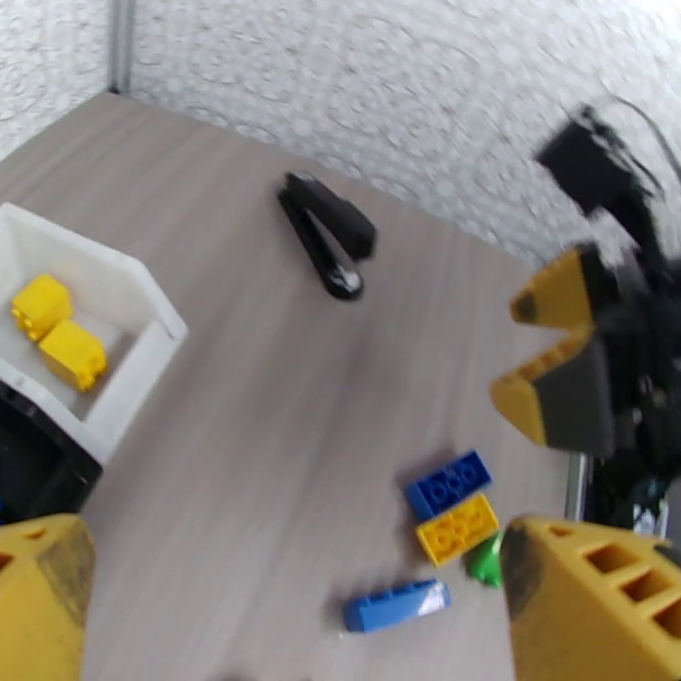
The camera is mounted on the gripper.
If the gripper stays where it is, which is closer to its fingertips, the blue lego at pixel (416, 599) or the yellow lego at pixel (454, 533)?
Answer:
blue lego
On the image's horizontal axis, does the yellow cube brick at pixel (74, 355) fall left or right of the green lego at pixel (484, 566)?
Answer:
left
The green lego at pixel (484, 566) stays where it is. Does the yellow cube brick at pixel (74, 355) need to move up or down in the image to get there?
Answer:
down
